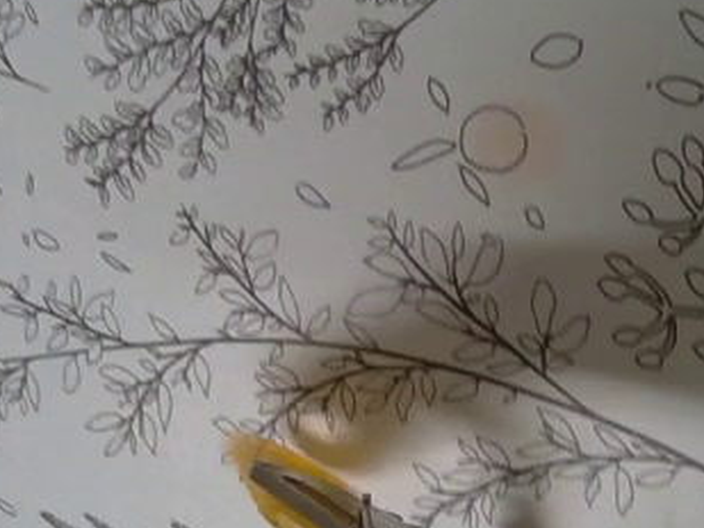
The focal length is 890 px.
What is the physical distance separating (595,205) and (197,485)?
0.267 feet

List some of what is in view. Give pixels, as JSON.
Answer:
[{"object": "key", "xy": [383, 526]}]

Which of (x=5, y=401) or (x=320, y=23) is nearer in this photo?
(x=320, y=23)

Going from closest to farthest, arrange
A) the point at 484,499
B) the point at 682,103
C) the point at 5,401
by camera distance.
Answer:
the point at 682,103 → the point at 484,499 → the point at 5,401

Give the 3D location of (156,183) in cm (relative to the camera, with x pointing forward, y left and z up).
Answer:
(13.9, 3.1, 1.3)

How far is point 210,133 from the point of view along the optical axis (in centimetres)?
13.4

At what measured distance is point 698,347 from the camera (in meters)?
0.115

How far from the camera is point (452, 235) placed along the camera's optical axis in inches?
4.86

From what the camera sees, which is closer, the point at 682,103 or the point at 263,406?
the point at 682,103

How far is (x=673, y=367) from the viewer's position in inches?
4.59

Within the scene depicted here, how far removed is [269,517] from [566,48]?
0.282 ft

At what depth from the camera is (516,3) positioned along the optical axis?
113mm

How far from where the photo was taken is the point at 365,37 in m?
0.121

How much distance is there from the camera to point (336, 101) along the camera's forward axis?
0.411 ft

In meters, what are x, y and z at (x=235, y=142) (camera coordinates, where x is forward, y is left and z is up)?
(0.132, 0.017, 0.018)

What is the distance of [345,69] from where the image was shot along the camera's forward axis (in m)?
0.123

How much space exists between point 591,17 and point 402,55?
0.025 metres

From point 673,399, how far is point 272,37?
74mm
